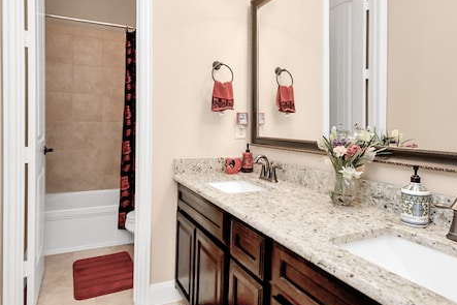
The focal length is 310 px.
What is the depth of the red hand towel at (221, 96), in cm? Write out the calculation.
Opposite edges: (217, 80), (217, 111)
Actual size ≈ 20.8 cm
Apparent size = 111 - 80 = 31 px
Depth = focal length × actual size / apparent size = 310 × 20.8 / 31 = 208.0 cm
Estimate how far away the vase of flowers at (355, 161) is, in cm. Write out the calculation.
Opposite edges: (356, 126), (355, 202)
Actual size ≈ 32.2 cm
Apparent size = √((356 - 355)² + (202 - 126)²) = 76 px
Depth = focal length × actual size / apparent size = 310 × 32.2 / 76 = 131.3 cm
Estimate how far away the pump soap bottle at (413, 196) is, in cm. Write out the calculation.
Opposite edges: (416, 165), (416, 227)
Actual size ≈ 21.2 cm
Apparent size = 227 - 165 = 62 px
Depth = focal length × actual size / apparent size = 310 × 21.2 / 62 = 106.0 cm
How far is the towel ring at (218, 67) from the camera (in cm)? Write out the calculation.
Opposite edges: (211, 71), (233, 71)
Actual size ≈ 15.2 cm
Apparent size = 233 - 211 = 22 px
Depth = focal length × actual size / apparent size = 310 × 15.2 / 22 = 214.2 cm
